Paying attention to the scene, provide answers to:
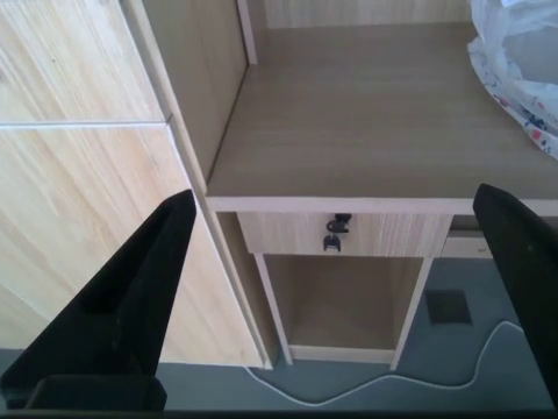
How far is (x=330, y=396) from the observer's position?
3.212 feet

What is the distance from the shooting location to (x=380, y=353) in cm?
92.4

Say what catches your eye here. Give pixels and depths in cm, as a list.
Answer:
- counter [367, 105]: 57.5 cm

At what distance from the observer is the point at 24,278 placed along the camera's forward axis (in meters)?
0.73

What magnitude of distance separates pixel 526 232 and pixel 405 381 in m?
1.02

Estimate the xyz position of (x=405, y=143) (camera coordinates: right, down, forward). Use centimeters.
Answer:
(17.2, -8.9, 51.1)

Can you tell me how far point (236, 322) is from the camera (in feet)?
2.54

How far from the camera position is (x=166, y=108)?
40.2cm

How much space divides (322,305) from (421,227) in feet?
1.80

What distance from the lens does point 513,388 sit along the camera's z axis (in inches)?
37.02

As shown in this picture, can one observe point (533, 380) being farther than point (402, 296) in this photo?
Yes

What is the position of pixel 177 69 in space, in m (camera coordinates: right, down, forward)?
(-0.106, -0.146, 0.404)

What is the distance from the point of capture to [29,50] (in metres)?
0.36

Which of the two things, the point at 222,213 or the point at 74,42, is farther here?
the point at 222,213

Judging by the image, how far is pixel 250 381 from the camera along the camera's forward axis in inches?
40.35

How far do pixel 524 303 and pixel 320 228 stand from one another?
420 millimetres

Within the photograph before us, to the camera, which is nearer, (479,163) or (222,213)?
(479,163)

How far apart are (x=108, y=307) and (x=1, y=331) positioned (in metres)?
1.21
